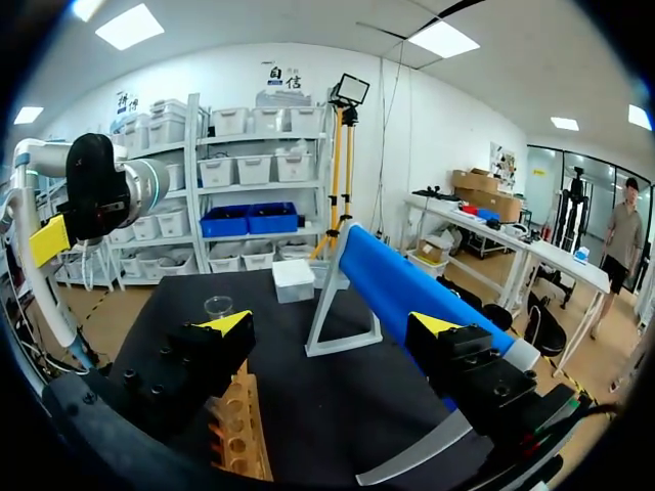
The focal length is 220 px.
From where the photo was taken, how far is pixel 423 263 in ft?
6.603

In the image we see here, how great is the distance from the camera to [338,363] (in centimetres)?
37.1

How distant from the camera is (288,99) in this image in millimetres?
1906

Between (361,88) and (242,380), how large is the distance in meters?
1.837

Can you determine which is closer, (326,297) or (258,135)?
(326,297)

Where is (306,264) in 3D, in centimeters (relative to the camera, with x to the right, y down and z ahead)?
(-7.5, 7.4, 63.7)

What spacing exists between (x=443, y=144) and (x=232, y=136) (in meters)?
2.772

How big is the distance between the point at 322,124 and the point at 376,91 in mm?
1104

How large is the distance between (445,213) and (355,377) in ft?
6.124

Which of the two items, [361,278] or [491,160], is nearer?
[361,278]

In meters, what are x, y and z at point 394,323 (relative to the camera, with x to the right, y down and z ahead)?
(0.059, 0.080, 0.187)

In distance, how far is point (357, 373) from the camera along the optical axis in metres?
0.346

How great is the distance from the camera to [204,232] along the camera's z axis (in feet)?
5.285

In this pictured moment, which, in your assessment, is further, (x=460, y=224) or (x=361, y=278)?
(x=460, y=224)

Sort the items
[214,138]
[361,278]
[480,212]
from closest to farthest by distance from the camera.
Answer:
[361,278] < [214,138] < [480,212]

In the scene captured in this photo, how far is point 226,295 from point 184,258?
1.628m

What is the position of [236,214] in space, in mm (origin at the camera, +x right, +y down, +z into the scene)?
(-944, -249, 2000)

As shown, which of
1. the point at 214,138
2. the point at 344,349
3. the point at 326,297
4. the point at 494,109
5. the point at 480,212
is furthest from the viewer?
the point at 494,109

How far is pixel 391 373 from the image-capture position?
1.120 ft

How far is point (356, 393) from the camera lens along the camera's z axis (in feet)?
0.998

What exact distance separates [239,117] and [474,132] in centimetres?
352.4

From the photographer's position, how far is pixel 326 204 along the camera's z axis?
6.092 ft

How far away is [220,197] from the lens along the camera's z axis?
204.8cm
